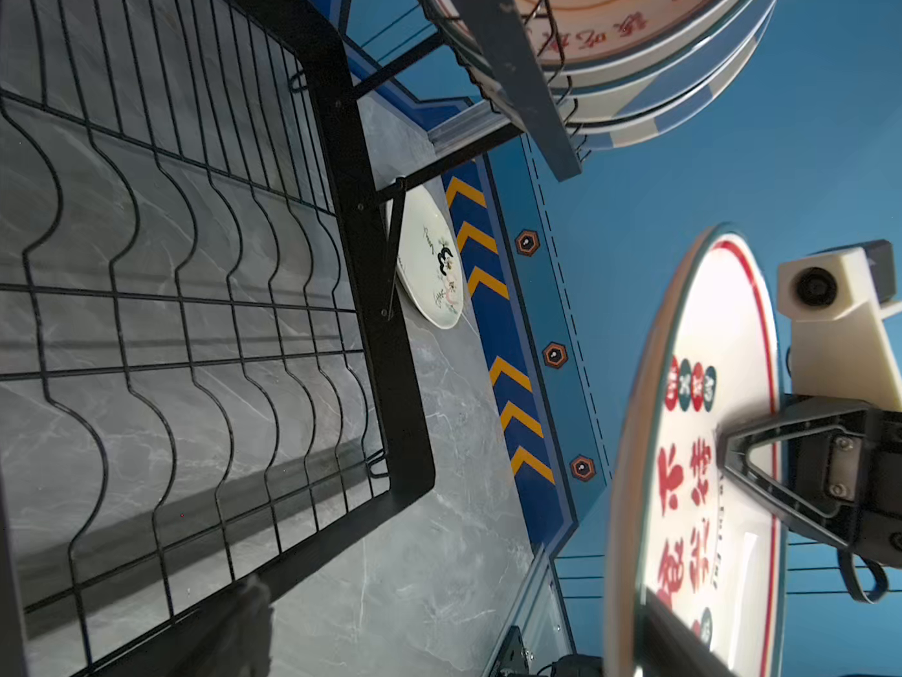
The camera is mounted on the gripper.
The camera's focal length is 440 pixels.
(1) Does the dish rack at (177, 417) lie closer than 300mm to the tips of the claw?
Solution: yes
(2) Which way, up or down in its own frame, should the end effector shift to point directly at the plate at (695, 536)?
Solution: down
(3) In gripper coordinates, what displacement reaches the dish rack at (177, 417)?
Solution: 160mm to the left, 57mm down and 162mm forward
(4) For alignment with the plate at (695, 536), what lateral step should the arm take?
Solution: 90mm to the right
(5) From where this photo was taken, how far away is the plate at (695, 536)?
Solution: about 156mm
